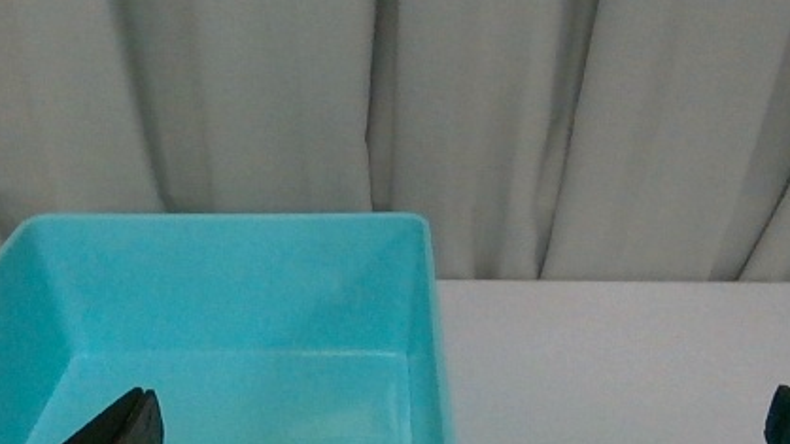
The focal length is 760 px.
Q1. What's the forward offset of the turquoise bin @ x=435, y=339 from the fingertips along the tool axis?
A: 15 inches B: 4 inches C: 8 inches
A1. C

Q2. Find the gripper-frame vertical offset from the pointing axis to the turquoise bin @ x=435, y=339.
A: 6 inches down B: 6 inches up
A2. A

